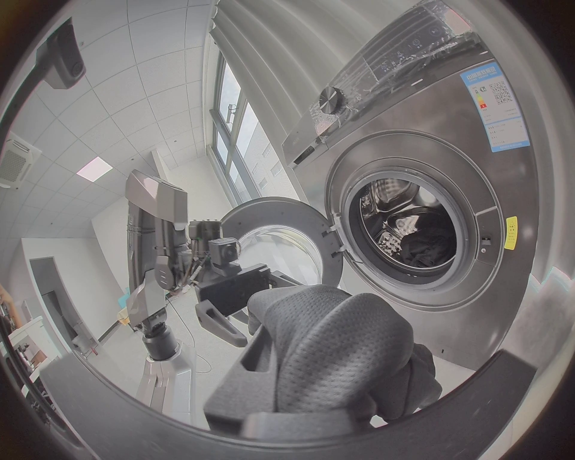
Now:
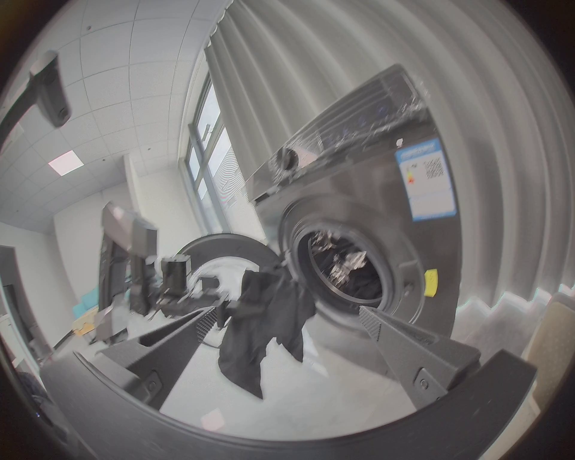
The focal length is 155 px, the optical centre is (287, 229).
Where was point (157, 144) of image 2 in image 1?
[182, 135]
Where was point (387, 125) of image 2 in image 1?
[445, 45]
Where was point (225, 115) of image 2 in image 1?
[246, 89]
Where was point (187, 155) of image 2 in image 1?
[213, 141]
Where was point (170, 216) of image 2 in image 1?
[205, 202]
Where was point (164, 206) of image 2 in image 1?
[198, 193]
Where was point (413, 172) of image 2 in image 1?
[482, 96]
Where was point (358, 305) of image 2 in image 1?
[417, 273]
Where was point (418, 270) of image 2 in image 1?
[498, 217]
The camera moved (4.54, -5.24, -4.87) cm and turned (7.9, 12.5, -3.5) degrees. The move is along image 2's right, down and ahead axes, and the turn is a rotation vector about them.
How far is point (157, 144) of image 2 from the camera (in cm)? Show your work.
Match in image 1: (182, 135)
Lens distortion: too large to triangulate
Depth by eye ~ 230.4 cm
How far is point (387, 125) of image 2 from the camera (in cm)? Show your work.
Match in image 1: (445, 45)
Lens distortion: too large to triangulate
Depth by eye ~ 17.1 cm
